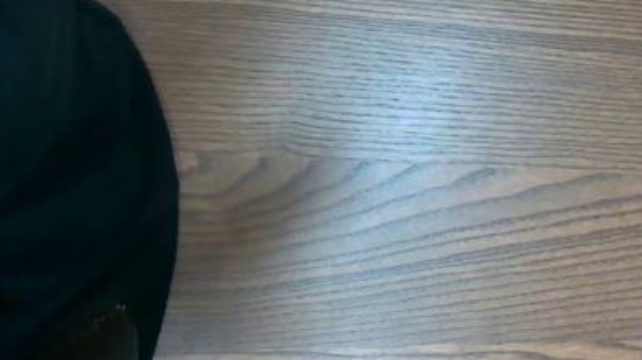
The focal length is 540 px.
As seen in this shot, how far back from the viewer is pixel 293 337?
0.35 metres

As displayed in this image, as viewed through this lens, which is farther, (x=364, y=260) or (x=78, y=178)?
(x=364, y=260)

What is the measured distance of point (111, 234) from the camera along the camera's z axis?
1.064 feet

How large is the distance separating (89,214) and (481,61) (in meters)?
0.25

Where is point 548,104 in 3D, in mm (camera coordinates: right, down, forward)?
(153, -51, 340)

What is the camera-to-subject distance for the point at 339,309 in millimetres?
346

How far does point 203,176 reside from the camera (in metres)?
0.33

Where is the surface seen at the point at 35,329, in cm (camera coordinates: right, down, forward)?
(-15.7, 8.3, 32.5)

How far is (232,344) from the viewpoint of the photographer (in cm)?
34.4

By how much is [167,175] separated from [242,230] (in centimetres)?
5.5

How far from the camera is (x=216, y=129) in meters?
0.33

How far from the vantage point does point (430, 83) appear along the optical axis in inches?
13.13

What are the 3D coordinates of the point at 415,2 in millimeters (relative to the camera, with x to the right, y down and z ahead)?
(60, -112, 327)

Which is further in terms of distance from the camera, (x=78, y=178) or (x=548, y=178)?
(x=548, y=178)

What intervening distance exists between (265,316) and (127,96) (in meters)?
0.15

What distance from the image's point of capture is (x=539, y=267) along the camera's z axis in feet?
1.16

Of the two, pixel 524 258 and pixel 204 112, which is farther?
pixel 524 258

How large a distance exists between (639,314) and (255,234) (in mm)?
275

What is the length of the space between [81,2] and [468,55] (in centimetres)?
22.8

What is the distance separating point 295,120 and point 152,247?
0.11m

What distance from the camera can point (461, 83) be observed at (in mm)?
335
